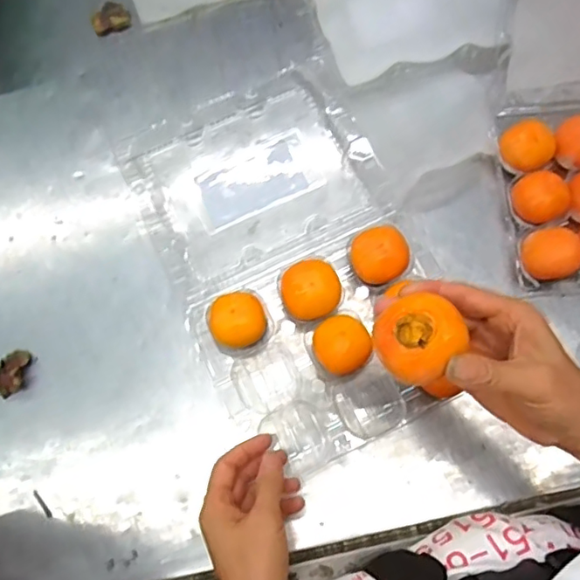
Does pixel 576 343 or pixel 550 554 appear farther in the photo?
pixel 576 343

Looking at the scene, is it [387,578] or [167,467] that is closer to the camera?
[387,578]

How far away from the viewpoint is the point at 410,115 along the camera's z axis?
547 millimetres

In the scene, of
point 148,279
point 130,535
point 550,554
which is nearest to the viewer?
point 550,554

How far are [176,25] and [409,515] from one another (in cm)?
53.2

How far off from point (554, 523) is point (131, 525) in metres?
0.330

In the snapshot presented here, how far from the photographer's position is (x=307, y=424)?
19.30 inches

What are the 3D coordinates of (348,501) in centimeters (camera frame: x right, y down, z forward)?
(5.0, 18.0, 47.4)

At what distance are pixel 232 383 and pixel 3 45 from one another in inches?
17.18

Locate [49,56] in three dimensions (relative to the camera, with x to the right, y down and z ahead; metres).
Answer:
(-0.251, -0.244, 0.583)

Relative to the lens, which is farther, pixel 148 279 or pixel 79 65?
pixel 79 65

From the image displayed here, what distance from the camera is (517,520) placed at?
389mm

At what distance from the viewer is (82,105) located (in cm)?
57.0

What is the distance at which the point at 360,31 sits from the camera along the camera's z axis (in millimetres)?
580

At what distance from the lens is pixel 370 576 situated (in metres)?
0.390

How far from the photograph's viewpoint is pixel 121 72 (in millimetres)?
581

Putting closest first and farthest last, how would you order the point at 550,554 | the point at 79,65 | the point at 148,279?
1. the point at 550,554
2. the point at 148,279
3. the point at 79,65

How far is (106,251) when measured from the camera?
0.531 metres

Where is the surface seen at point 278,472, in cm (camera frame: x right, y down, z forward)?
(-0.9, 13.5, 41.2)

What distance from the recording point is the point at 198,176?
552 millimetres

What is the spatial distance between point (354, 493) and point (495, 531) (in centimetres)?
13.3

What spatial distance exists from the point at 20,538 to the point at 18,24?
1.687 feet

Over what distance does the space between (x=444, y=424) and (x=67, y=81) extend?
50.1 centimetres
